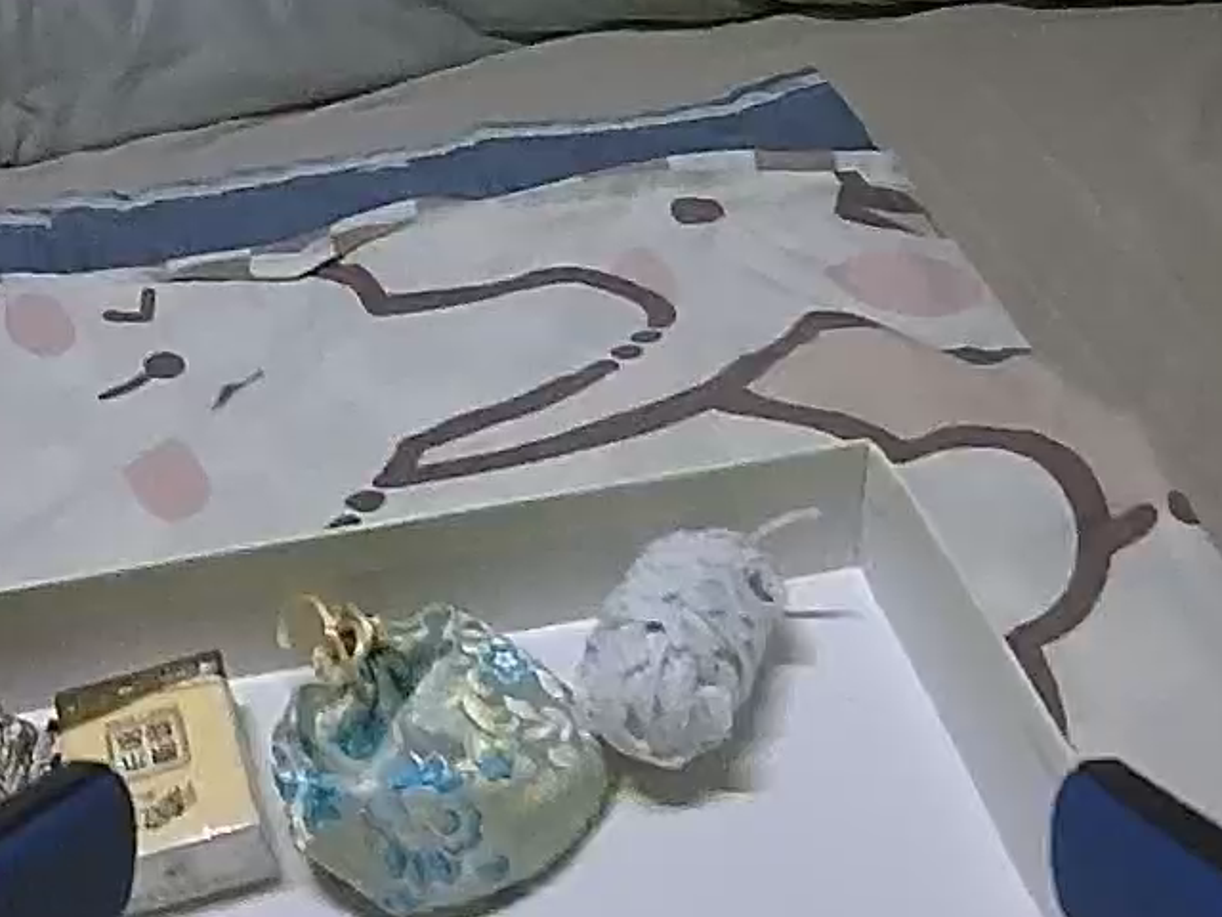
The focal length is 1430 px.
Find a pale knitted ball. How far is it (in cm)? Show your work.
Pixel: (692, 644)
Edges: (598, 617), (764, 675)
Size in pixels = sqrt((764 - 598)^2 + (675 - 617)^2) = 176 px
Actual size: about 4.9 cm
Depth = focal length * actual size / size in pixels = 1430 * 4.9 / 176 = 39.8 cm
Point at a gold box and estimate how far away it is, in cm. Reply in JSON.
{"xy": [176, 778], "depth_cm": 36.8}
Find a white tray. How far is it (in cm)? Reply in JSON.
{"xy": [949, 577], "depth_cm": 39.7}
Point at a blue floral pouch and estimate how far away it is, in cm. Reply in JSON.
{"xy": [434, 788], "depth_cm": 35.8}
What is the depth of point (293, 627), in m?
0.42
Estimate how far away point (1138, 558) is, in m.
0.43
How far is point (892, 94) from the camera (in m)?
0.77
